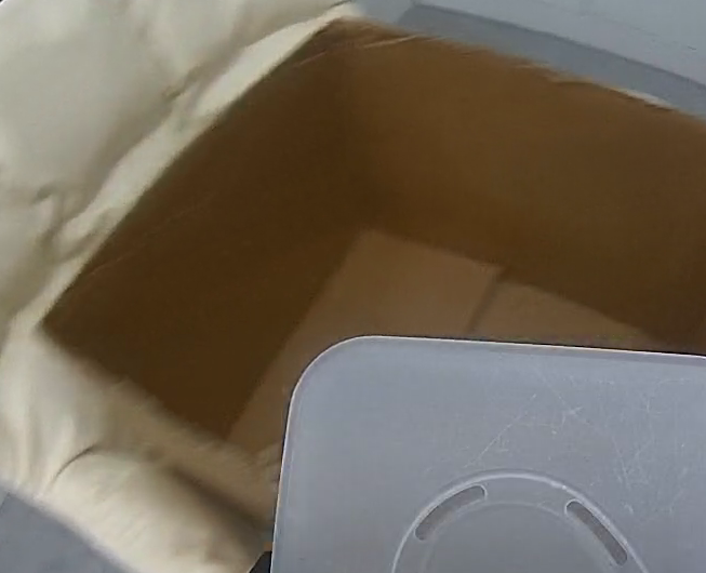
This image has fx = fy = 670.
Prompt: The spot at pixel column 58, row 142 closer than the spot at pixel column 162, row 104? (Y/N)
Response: Y

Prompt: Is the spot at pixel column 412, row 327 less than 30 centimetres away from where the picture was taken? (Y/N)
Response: N

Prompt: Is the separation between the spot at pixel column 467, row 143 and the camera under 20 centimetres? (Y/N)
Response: N

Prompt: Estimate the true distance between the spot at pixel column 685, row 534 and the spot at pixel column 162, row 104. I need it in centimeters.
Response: around 54.1 centimetres

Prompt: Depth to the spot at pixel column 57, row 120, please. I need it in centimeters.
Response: around 45.9 centimetres

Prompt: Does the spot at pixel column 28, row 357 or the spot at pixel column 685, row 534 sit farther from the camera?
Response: the spot at pixel column 28, row 357

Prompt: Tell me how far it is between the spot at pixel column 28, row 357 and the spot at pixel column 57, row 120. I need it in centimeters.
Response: around 17.2 centimetres

